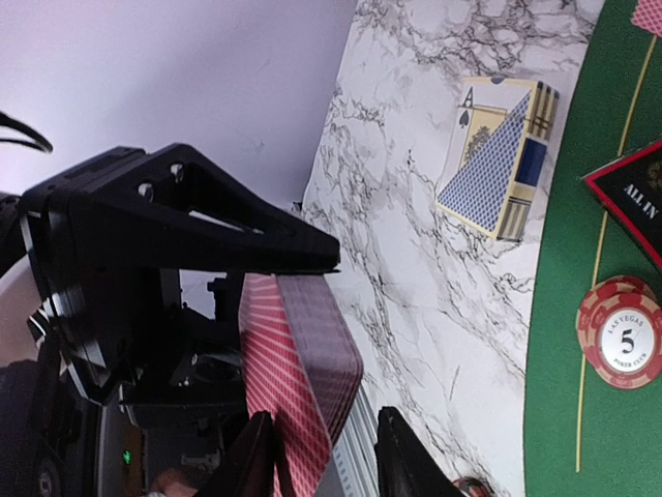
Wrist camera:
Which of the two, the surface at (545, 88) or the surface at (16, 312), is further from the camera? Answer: the surface at (545, 88)
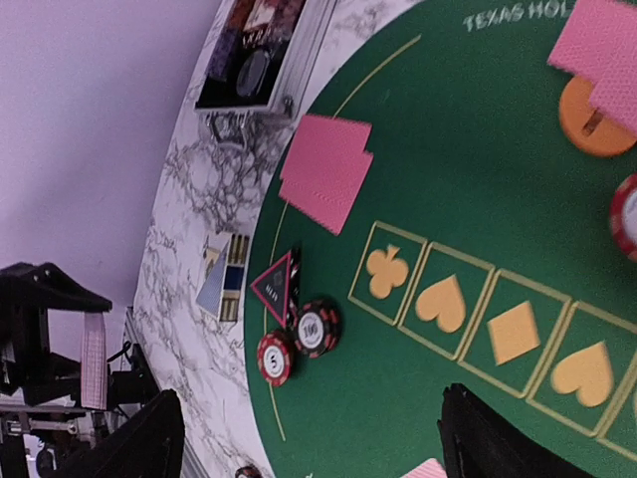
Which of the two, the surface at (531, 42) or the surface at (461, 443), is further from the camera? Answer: the surface at (531, 42)
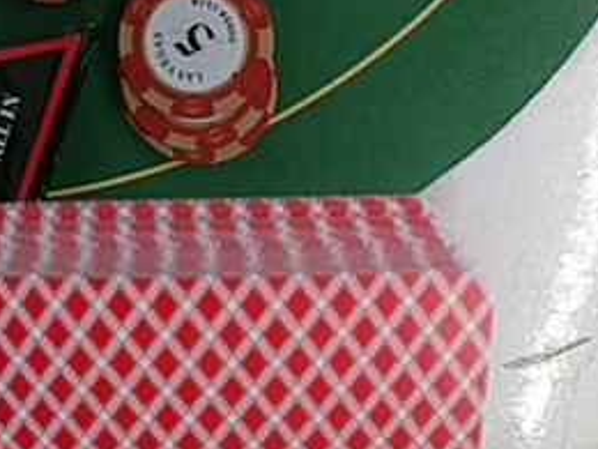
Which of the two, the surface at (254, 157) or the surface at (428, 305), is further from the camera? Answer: the surface at (254, 157)
